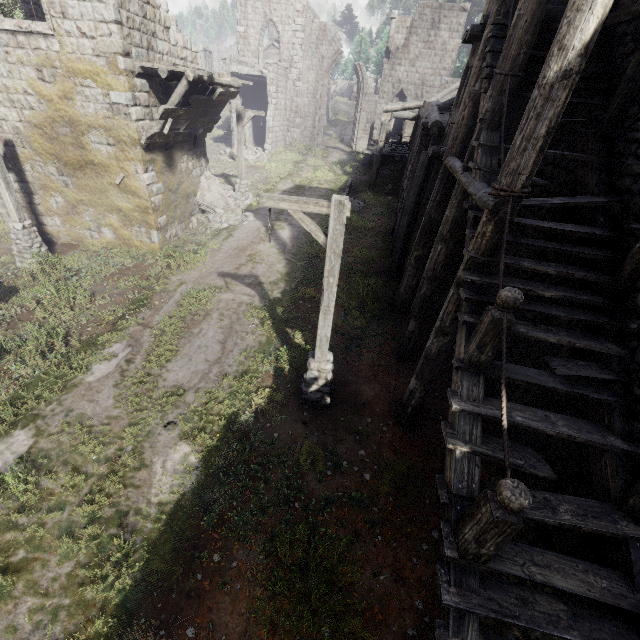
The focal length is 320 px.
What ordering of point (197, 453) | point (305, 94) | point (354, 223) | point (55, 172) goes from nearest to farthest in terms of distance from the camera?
point (197, 453)
point (55, 172)
point (354, 223)
point (305, 94)

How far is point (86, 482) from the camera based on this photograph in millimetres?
5828

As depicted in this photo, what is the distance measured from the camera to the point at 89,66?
10133mm

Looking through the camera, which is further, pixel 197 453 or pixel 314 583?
pixel 197 453

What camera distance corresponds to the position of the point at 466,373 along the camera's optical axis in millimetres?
4547

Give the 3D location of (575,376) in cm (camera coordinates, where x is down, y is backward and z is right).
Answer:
(79, -447, 357)

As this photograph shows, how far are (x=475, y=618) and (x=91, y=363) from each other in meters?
9.13

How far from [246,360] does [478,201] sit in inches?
258

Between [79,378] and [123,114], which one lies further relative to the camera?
[123,114]

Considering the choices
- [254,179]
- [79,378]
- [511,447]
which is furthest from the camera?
[254,179]

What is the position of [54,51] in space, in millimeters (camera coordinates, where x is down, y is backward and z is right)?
(-8417, -10031, -8323)

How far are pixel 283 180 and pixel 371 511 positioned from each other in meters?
22.1

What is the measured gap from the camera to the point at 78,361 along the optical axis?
824 cm

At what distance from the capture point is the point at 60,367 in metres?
7.89

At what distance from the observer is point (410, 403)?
280 inches

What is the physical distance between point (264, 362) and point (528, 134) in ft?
23.4

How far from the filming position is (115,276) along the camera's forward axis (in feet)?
38.8

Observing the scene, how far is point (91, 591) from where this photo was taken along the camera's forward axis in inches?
181

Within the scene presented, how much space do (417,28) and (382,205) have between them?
719 inches

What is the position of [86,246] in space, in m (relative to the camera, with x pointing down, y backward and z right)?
(-3.07, -13.38, -9.77)

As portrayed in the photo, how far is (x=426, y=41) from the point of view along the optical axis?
26.8m

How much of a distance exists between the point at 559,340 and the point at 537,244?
5.05ft

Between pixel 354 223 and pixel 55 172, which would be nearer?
pixel 55 172
